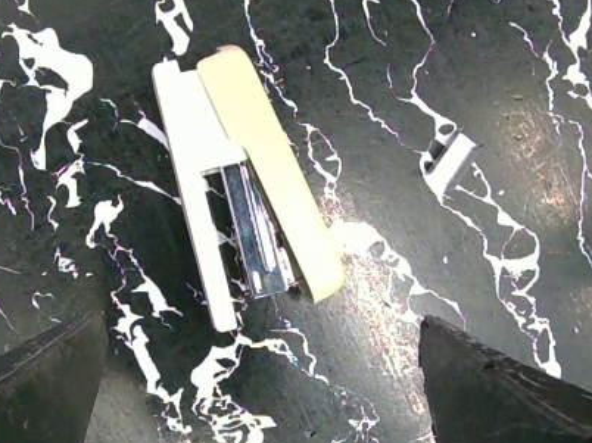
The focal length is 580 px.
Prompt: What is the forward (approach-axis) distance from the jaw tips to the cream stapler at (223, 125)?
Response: Something like 9.2 cm.

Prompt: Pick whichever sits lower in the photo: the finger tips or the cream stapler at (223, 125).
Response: In the photo, the finger tips appear lower than the cream stapler at (223, 125).

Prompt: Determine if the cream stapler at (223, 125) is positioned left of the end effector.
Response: Yes.

